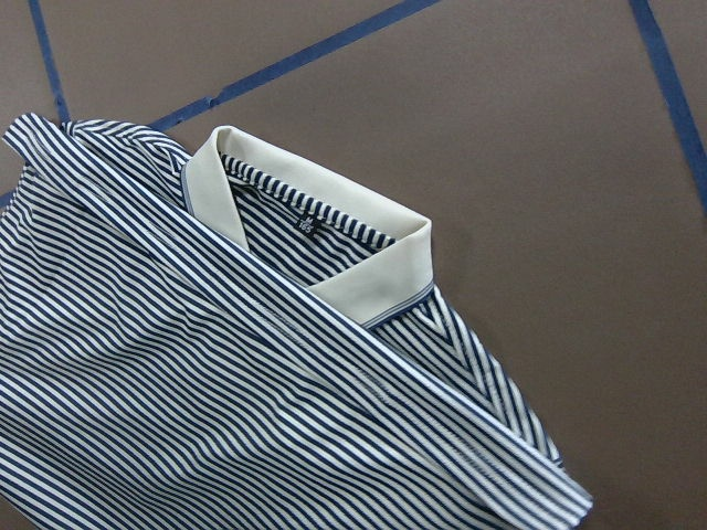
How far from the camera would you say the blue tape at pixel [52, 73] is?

39.2 cm

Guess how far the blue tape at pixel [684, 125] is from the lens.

27.2 cm

